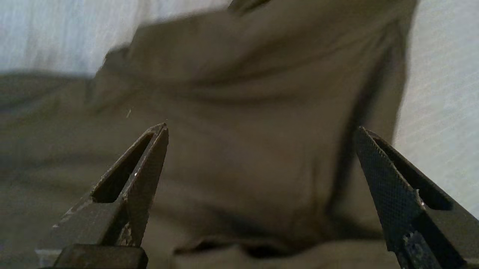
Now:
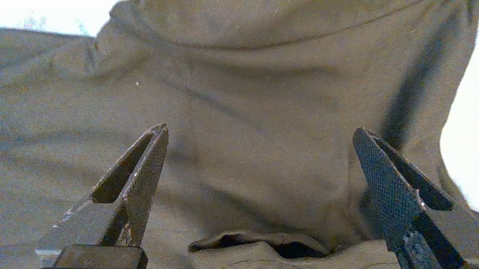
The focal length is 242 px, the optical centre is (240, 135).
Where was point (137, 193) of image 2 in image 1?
on the gripper
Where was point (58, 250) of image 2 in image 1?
on the gripper
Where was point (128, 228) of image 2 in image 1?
on the gripper
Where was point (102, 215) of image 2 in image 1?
on the gripper
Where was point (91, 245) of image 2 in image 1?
on the gripper
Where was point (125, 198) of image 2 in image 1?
on the gripper
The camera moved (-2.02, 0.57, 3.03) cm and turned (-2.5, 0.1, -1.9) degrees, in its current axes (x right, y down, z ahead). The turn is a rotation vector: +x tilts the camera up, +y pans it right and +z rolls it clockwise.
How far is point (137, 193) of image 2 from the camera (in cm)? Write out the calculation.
Match in image 1: it moves with the camera, so can't triangulate
Depth ≈ 8.0 cm
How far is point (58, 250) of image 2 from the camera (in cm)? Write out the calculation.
Match in image 1: it moves with the camera, so can't triangulate
Depth ≈ 5.6 cm
